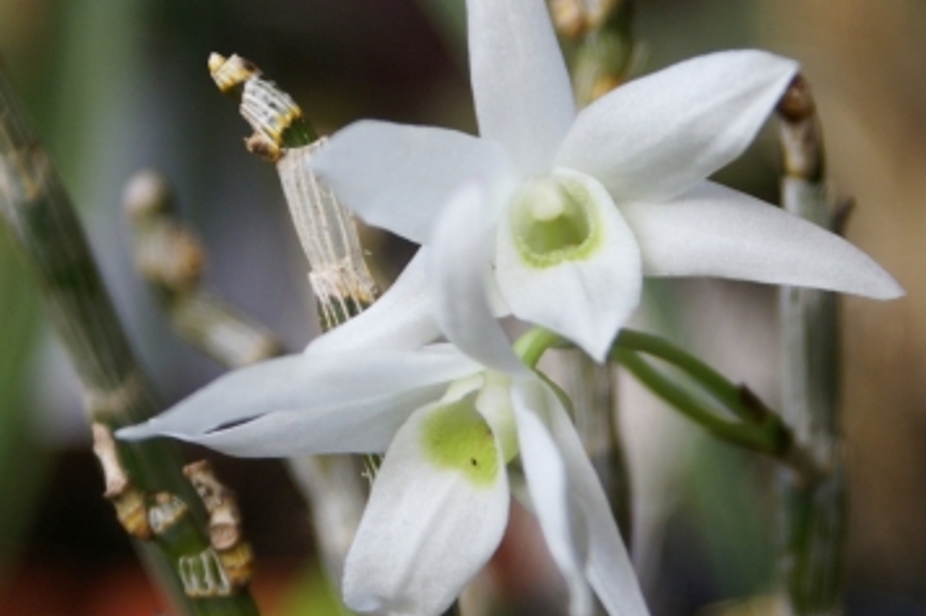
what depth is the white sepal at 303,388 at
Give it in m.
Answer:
0.164
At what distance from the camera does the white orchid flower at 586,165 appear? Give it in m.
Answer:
0.172
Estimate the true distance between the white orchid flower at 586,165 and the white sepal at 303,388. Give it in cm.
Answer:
2.8
